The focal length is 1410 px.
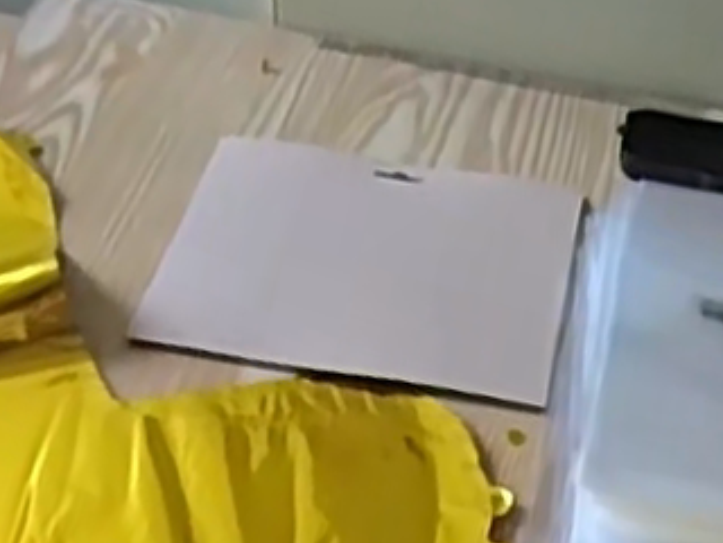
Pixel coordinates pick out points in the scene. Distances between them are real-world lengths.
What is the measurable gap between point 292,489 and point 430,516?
2.31 inches

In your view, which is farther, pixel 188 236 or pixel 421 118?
pixel 421 118

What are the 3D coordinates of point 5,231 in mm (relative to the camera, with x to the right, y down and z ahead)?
(-175, -19, 721)

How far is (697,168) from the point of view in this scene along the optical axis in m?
0.761

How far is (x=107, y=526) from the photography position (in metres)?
0.567

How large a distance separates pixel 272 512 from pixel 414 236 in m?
0.202

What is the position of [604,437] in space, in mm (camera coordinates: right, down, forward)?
(101, 69, 579)

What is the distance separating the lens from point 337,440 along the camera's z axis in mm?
608

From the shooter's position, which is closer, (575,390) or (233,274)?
(575,390)

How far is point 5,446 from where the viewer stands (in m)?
0.608

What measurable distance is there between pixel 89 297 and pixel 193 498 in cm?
14.7

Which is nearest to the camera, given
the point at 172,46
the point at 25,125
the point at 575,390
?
the point at 575,390

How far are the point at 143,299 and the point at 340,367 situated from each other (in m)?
0.103

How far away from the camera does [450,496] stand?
57.7cm

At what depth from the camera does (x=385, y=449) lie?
23.69 inches

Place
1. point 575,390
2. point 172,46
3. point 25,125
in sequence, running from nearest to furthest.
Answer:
point 575,390 < point 25,125 < point 172,46

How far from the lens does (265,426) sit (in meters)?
0.616

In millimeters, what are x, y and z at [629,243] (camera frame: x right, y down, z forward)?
(131, -14, 683)

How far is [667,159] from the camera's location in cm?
76.0

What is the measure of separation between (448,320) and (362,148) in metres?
0.157

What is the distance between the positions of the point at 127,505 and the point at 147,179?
0.793ft

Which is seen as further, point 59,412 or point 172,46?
point 172,46

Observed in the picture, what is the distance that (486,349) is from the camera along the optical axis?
2.172ft
